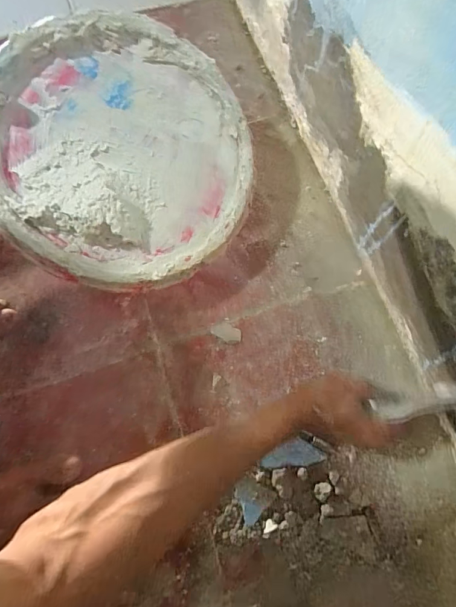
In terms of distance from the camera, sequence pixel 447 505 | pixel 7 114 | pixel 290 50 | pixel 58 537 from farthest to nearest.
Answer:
pixel 290 50, pixel 447 505, pixel 7 114, pixel 58 537

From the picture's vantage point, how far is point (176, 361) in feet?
1.61

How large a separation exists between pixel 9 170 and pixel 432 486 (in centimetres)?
59.8

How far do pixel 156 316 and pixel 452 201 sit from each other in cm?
37.4

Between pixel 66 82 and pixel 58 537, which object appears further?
pixel 66 82

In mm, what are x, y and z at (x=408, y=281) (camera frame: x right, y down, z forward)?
(224, -28, 436)

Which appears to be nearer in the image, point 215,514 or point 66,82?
point 66,82

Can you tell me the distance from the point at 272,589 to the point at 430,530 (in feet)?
0.63

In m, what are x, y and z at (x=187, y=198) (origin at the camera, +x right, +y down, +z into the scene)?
(-0.049, -0.132, 0.449)

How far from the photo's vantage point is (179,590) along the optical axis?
0.43m

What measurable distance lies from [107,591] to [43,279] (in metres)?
0.38

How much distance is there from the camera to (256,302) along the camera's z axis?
0.51 meters

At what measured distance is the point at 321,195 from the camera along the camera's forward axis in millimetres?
540

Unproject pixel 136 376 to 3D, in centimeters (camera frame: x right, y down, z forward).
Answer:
(-11.7, 9.3, 48.9)

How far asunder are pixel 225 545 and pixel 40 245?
1.268 feet

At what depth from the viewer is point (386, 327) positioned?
489 mm

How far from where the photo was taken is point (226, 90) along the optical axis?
0.43m

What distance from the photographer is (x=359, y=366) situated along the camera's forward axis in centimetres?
47.3

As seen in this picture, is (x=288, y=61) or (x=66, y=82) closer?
(x=66, y=82)

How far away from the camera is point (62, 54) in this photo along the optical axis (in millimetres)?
389

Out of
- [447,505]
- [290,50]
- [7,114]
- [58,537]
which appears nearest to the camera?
[58,537]

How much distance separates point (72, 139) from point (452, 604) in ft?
2.18

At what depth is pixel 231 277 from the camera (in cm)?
51.8
